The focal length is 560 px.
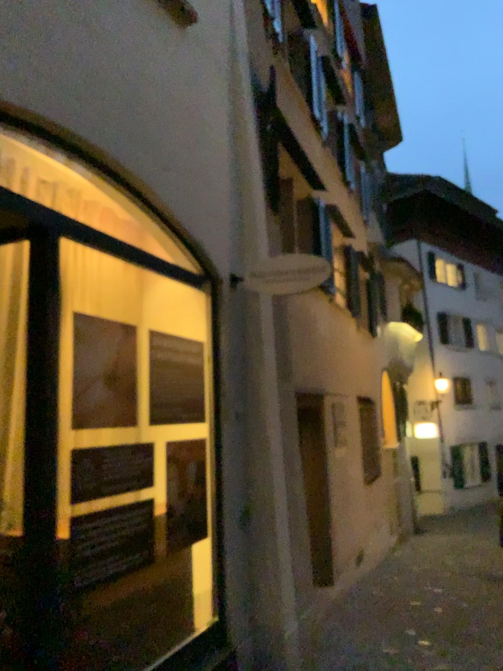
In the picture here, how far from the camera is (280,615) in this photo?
3.88 meters

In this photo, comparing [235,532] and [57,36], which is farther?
[235,532]

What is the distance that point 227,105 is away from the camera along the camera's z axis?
168 inches

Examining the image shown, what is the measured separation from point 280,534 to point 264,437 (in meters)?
0.69

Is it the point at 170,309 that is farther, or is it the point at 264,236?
the point at 264,236

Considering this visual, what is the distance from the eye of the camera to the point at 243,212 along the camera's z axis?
13.8 ft

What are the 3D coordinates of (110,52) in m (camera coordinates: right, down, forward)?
(-0.71, -1.39, 2.84)

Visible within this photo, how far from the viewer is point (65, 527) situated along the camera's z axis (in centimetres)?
229

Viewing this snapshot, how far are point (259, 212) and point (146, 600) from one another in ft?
9.08

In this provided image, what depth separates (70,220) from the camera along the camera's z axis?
8.37ft

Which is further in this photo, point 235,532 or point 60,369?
point 235,532

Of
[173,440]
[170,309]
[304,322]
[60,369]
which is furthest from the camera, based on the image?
[304,322]

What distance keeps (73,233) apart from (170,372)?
1.05 meters

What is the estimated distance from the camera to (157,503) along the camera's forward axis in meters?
2.91

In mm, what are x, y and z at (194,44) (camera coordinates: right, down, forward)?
(-380, -1908, 3797)

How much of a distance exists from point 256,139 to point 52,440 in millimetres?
3186

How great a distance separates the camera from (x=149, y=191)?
3117 mm

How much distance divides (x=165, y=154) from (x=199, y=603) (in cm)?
266

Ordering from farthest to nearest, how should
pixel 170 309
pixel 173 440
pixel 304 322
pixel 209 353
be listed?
1. pixel 304 322
2. pixel 170 309
3. pixel 209 353
4. pixel 173 440

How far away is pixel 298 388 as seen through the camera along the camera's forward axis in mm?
4594

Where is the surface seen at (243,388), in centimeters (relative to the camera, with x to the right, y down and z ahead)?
(-5, 42, 394)

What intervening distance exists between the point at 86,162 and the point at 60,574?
181cm

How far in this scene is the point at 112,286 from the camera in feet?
12.4
